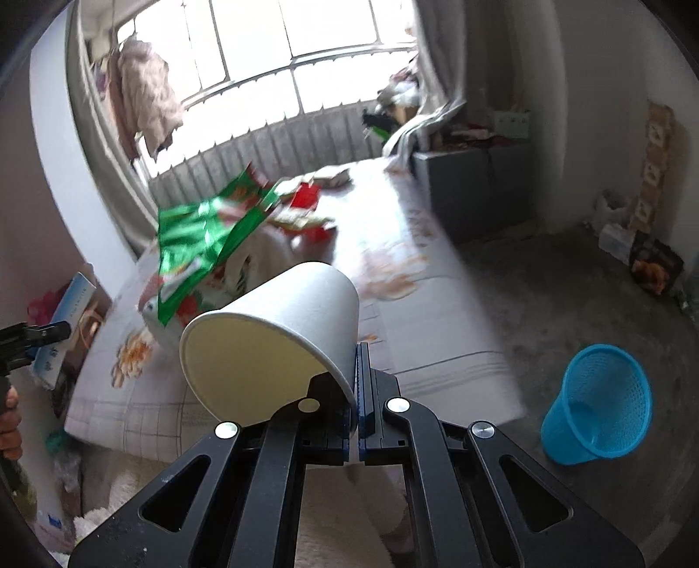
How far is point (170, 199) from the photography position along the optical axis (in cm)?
194.2

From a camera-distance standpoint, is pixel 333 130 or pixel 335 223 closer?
pixel 335 223

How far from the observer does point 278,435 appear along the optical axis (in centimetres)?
6.4

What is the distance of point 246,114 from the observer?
170.0 centimetres

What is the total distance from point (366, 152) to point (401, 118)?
78.3 centimetres

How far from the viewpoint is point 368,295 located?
0.265 m

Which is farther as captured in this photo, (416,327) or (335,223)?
(335,223)

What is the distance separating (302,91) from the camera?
65.71 inches

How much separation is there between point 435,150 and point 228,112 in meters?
1.801

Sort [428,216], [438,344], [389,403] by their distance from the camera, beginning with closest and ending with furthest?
[389,403] < [438,344] < [428,216]

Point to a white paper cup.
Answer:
(279, 332)

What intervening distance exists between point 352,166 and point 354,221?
314 millimetres

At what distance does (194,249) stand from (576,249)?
1364 millimetres

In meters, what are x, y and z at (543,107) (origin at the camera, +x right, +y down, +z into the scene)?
(0.818, -0.791, 0.755)

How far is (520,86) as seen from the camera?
80.1 cm

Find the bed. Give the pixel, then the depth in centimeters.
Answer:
(415, 315), 23.4 centimeters

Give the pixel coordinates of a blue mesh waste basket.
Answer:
[598, 402]

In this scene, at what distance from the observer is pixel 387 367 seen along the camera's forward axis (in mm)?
201

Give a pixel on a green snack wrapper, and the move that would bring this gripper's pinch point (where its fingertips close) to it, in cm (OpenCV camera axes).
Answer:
[205,236], offset (-17.5, -9.6, 14.1)

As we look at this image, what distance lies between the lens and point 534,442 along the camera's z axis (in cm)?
46.7

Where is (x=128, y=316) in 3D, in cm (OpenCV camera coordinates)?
(-40.2, 5.0, 34.3)
